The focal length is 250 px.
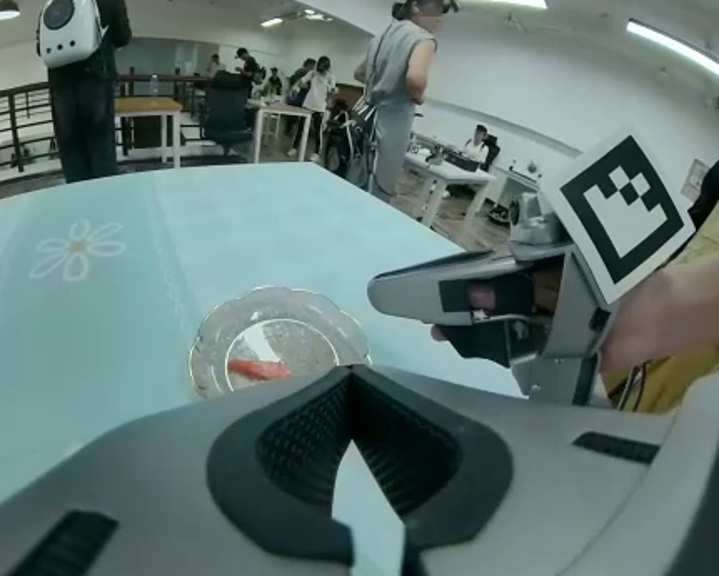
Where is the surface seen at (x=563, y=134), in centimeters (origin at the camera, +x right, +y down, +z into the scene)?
(297.7, -206.2, 264.5)

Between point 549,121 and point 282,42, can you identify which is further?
point 282,42

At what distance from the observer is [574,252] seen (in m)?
0.09

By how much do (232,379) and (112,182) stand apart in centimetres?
52.1

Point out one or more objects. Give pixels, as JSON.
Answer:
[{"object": "backpack", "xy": [70, 29]}]

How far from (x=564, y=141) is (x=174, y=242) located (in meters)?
4.47

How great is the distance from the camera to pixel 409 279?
5.62 inches

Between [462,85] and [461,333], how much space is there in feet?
15.47

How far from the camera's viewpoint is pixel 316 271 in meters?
0.35

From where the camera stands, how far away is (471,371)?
29.1 cm

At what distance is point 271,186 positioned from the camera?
1.716ft

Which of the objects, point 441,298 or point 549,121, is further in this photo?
point 549,121

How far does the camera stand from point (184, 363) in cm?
20.1

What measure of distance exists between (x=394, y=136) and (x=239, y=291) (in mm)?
1108

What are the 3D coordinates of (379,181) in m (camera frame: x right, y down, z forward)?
(0.105, -0.528, 1.171)

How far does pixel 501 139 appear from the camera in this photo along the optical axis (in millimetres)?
3223

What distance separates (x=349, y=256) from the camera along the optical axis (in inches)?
15.78

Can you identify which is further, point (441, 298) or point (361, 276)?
point (361, 276)
